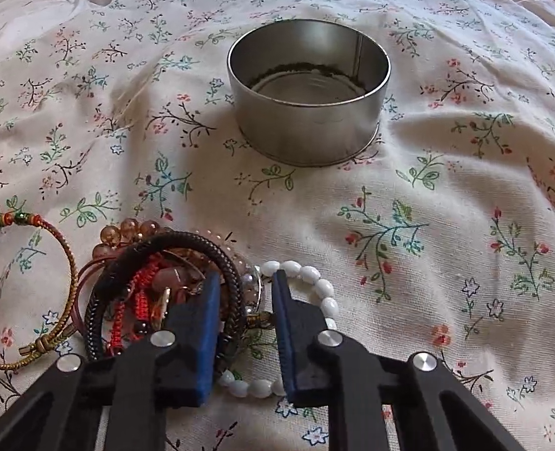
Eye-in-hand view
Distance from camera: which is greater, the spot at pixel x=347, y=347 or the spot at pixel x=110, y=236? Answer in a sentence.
As for the spot at pixel x=347, y=347 and the spot at pixel x=110, y=236, the farther away is the spot at pixel x=110, y=236.
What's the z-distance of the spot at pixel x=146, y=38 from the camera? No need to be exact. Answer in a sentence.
The depth at the spot at pixel x=146, y=38 is 30 cm.
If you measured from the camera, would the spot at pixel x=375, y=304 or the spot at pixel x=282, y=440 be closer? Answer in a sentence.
In this photo, of the spot at pixel x=375, y=304 and the spot at pixel x=282, y=440, the one closer to the camera is the spot at pixel x=282, y=440.
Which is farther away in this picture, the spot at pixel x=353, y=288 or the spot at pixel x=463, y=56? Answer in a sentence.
In terms of distance to the camera, between the spot at pixel x=353, y=288 and the spot at pixel x=463, y=56 the larger belongs to the spot at pixel x=463, y=56.
